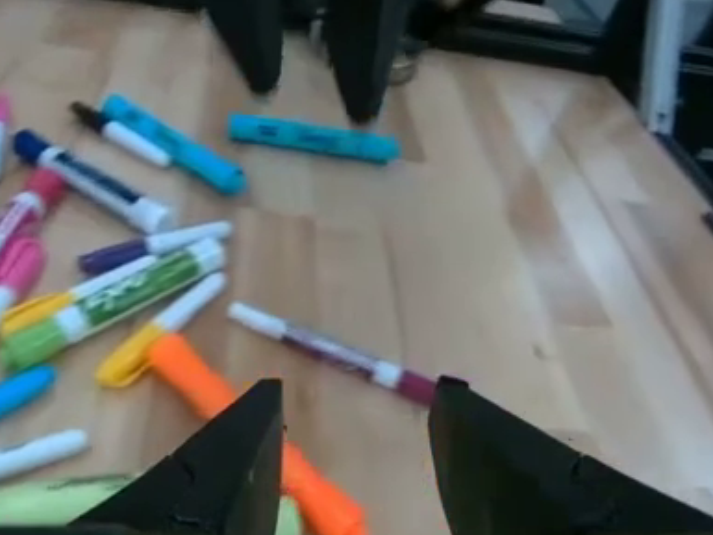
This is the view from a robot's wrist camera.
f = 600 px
Is the orange marker located at x=315, y=493 higher or lower than the gripper's aim point in the wrist camera, and by what distance? I need it in inches. Just the number. Positive means down.
Answer: 3.6
How far off is the thin purple marker located at x=330, y=352 from the hand's fingertips? I need it in inches. Just the number.
Answer: 7.1
How far must the end effector move forward until its tips are level with the orange marker located at x=315, y=493? I need it in inches. Just the number.
Answer: 3.8
